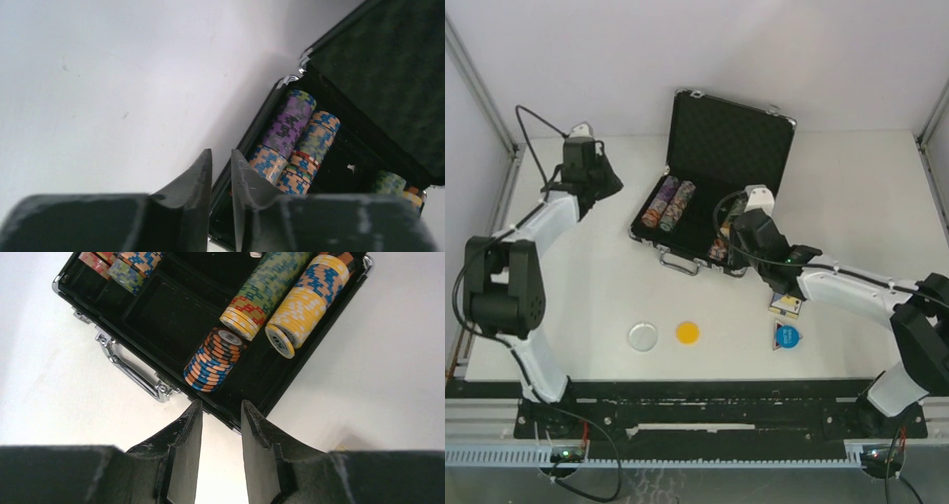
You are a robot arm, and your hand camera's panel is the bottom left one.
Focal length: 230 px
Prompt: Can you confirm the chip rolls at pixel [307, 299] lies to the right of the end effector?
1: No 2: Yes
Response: 2

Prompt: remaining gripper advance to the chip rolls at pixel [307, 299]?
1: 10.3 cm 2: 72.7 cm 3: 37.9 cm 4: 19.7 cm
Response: 1

